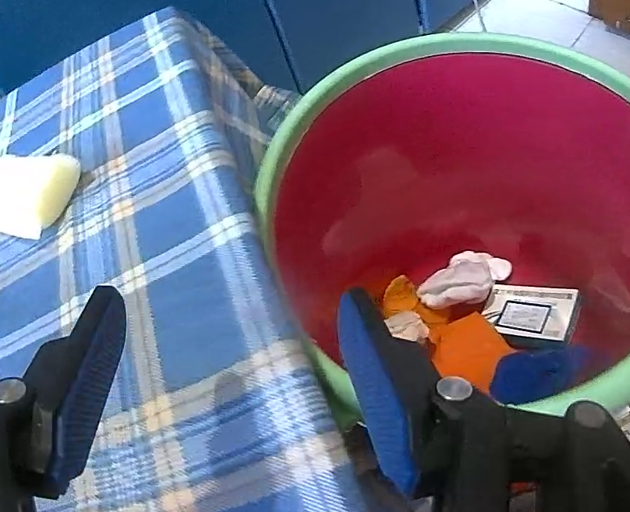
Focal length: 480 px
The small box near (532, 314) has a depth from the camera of 38.8cm.
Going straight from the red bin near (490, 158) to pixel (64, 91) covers 34.6cm.
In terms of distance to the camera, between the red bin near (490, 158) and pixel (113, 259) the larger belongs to the red bin near (490, 158).
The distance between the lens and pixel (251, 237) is 20.6cm.
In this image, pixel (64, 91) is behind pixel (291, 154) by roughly 6.6cm.
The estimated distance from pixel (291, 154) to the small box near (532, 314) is 26.2cm.
